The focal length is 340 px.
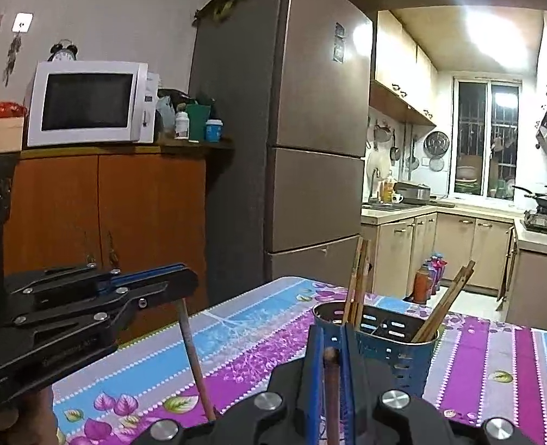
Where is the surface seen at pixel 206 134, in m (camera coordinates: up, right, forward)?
(0.307, -0.239, 1.123)

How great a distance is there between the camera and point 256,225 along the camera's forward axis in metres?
1.144

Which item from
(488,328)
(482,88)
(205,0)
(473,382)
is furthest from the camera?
(482,88)

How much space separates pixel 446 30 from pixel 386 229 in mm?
1812

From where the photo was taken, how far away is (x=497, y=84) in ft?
9.159

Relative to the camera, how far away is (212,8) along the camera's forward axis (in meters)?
1.274

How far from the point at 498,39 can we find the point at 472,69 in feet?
2.925

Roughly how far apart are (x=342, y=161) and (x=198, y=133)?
57.3 centimetres

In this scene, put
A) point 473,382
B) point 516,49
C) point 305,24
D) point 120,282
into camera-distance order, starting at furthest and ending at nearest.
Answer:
1. point 516,49
2. point 305,24
3. point 473,382
4. point 120,282

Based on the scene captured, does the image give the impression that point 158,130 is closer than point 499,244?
Yes

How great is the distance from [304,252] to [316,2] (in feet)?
3.117

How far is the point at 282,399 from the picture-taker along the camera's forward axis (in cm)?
7.6

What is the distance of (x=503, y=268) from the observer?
2.514 meters

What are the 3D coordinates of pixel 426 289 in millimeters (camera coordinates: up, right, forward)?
(-549, 1273, 2546)

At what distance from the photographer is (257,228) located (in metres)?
1.141

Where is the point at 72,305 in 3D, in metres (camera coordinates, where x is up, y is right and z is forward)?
(-0.038, -0.104, 0.144)

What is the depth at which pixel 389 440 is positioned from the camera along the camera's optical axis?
0.200ft

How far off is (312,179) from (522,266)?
3.744 ft

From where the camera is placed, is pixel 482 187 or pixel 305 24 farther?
pixel 482 187

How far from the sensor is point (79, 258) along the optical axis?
851mm

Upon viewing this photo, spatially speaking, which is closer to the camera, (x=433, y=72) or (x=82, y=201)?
(x=82, y=201)

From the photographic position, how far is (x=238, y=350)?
55.2 cm

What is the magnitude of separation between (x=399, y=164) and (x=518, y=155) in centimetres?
133.5
